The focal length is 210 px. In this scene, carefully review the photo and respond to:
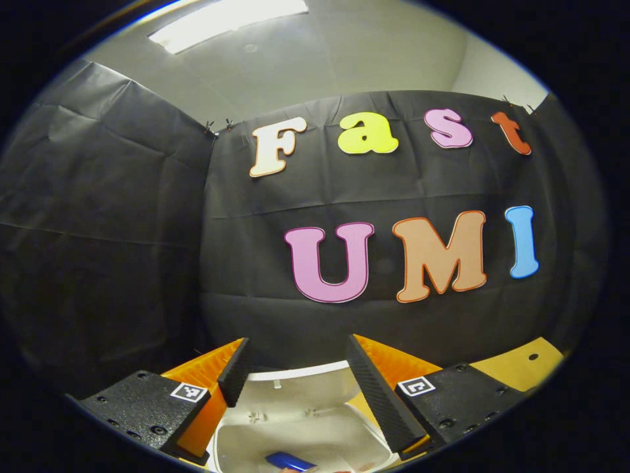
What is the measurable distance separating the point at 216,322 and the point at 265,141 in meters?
0.952

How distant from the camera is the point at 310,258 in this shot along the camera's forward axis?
0.718 metres

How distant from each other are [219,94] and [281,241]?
73.85 inches

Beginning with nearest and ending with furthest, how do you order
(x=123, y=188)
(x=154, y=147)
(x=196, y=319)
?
1. (x=123, y=188)
2. (x=154, y=147)
3. (x=196, y=319)

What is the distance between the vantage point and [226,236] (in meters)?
0.816

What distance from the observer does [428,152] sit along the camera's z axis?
0.618 m

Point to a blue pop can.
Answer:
(289, 461)

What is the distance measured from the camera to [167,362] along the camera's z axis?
1.500 ft

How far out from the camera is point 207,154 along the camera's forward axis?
86.6cm

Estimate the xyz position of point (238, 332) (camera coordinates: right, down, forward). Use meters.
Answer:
(-0.313, 0.463, 0.747)

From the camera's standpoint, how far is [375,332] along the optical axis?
0.632 m

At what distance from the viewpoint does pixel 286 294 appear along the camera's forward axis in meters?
0.727

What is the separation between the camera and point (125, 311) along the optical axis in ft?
1.210

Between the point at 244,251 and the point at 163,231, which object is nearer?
the point at 163,231

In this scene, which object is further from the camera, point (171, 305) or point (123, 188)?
point (171, 305)

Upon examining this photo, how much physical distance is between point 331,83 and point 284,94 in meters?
0.467

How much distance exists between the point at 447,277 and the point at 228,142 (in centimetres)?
115.8

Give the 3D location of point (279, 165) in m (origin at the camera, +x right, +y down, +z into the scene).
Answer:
(-0.138, -0.329, 0.790)
